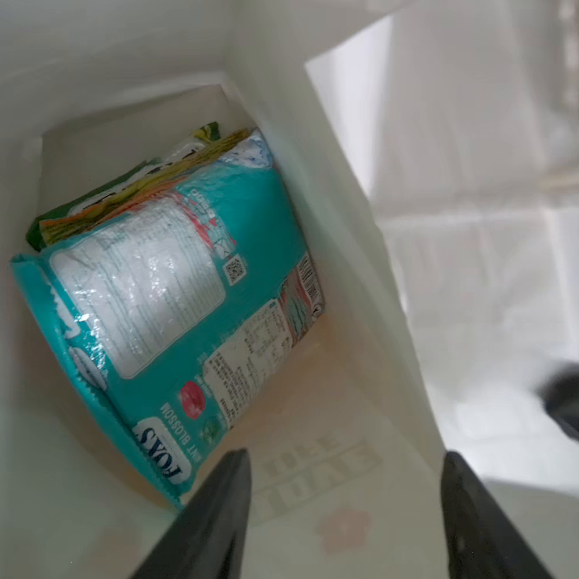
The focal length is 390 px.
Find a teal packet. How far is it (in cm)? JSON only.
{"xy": [173, 302], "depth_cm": 18.3}
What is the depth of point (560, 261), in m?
0.074
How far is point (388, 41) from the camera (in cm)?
6.6
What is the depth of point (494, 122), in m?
0.066
